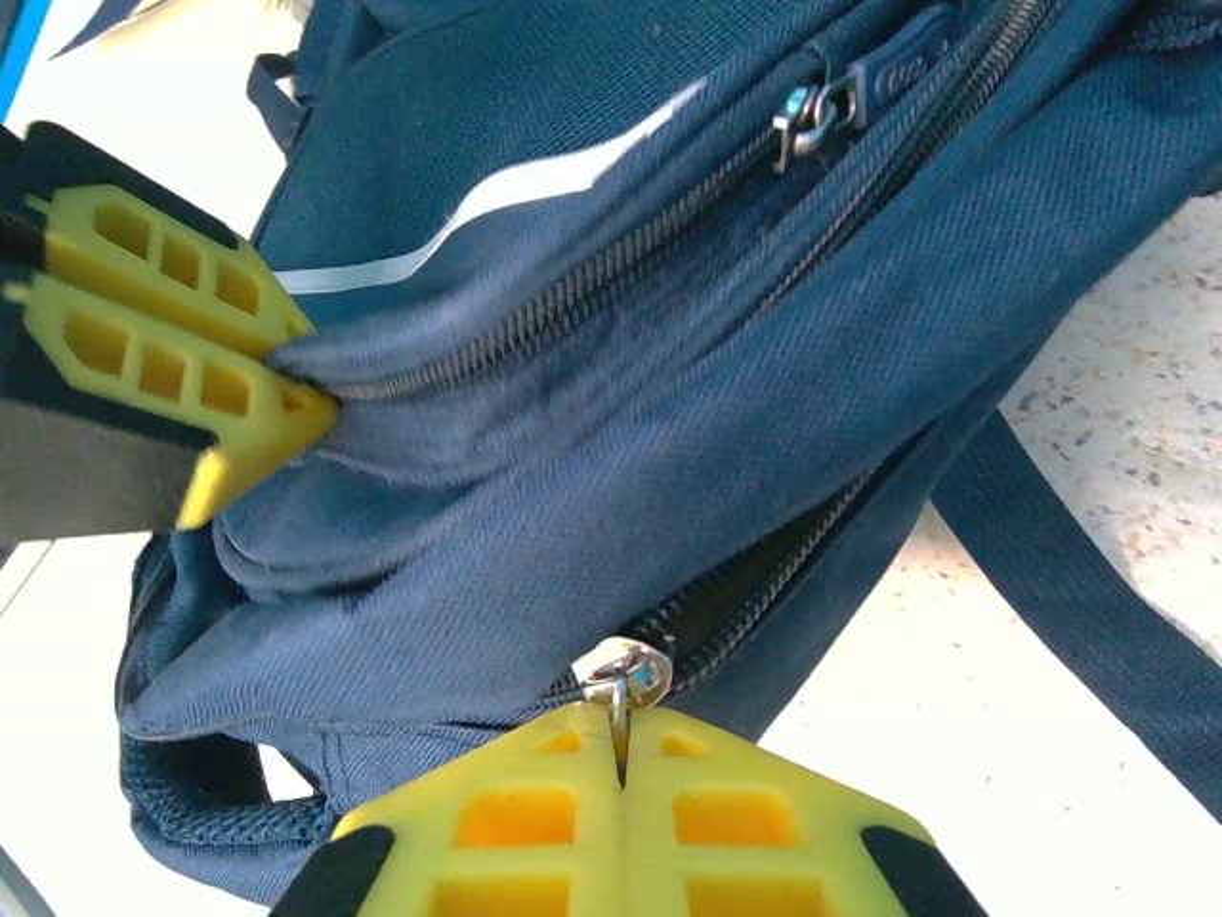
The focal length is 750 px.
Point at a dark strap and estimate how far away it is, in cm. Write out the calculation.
Position in the image: (1089, 585)
Edges: (1061, 660), (1135, 594)
Size in pixels = sqrt((1135 - 1061)^2 + (660 - 594)^2) = 99 px
Real size: about 2.3 cm
Depth = focal length * real size / size in pixels = 750 * 2.3 / 99 = 17.4 cm
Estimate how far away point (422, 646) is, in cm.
10.5
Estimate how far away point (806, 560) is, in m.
0.104
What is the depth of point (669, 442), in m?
0.088
